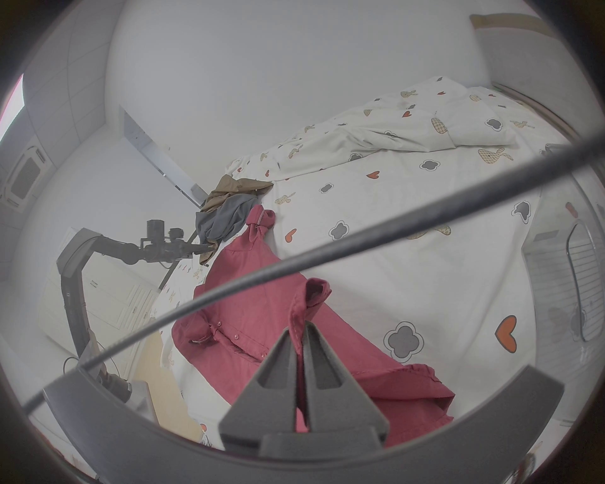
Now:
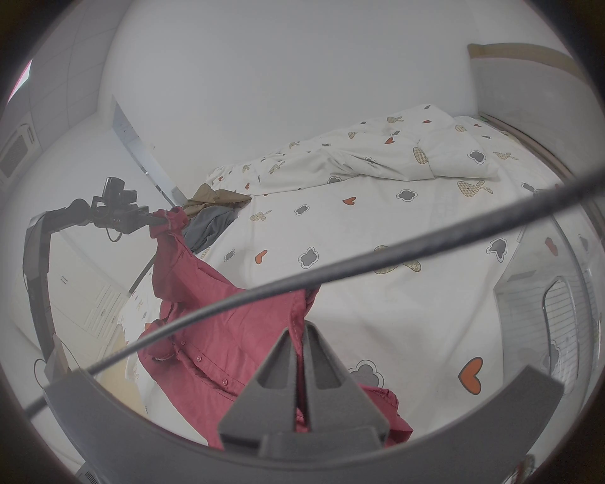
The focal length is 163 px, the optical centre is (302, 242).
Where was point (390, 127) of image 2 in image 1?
[405, 102]
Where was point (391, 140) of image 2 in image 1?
[408, 113]
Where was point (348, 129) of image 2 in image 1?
[362, 107]
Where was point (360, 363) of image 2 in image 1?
[399, 325]
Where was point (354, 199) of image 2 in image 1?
[377, 173]
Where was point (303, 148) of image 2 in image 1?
[320, 131]
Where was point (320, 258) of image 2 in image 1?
[351, 230]
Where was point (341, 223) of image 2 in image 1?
[367, 197]
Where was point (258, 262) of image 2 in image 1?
[288, 240]
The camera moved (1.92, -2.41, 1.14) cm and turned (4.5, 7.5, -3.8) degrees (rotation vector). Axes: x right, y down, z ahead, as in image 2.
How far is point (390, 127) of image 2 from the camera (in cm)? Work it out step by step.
In image 1: (405, 102)
Lens distortion: too large to triangulate
Estimated depth: about 57.3 cm
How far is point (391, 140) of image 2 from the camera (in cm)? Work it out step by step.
In image 1: (408, 113)
Lens distortion: too large to triangulate
Estimated depth: about 44.8 cm
